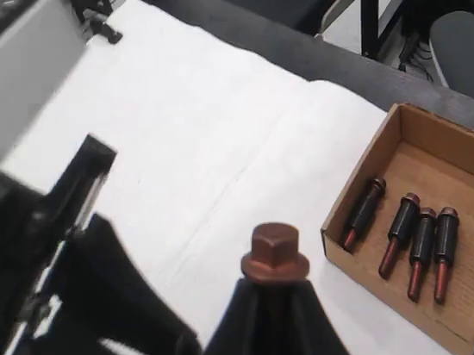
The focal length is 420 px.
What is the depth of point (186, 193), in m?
0.45
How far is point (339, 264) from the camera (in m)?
0.36
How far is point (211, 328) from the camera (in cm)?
35.6
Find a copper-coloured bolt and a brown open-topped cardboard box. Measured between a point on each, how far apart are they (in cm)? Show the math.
Copper-coloured bolt: at (274, 260), depth ≈ 10.1 cm
Brown open-topped cardboard box: at (426, 156), depth ≈ 40.9 cm
Offset across the image ≈ 15.4 cm
Depth offset = 40.9 - 10.1 = 30.8 cm
Total distance = √(offset across the image² + depth offset²) = √(15.4² + 30.8²) = 34.4 cm
